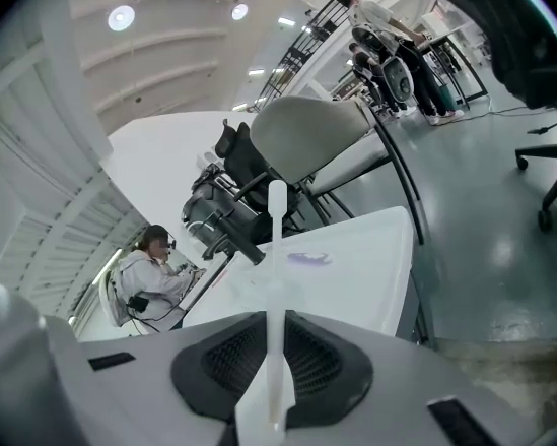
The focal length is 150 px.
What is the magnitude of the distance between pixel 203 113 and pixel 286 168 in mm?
3670

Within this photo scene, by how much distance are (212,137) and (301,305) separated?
3.451 metres

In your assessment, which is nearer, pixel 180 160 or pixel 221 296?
pixel 221 296

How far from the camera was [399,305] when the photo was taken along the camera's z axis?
0.339 feet

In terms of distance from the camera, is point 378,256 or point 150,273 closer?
point 378,256

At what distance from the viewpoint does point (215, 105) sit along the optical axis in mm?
5350

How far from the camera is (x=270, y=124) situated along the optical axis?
45.4 cm

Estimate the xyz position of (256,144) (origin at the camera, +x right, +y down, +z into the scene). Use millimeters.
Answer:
(-83, -296, 549)

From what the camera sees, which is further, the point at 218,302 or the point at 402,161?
the point at 402,161

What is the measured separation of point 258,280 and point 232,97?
741.3 cm

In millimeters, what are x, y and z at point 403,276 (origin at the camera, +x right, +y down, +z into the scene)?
(119, 49, 117)

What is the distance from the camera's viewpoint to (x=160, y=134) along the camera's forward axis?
7.380 feet

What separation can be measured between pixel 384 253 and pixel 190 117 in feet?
13.123

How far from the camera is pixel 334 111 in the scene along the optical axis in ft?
1.307

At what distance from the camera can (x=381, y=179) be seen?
1182mm

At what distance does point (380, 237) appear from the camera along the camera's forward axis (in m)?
0.159

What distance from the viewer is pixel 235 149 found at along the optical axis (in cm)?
108.0

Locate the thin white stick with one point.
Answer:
(276,279)
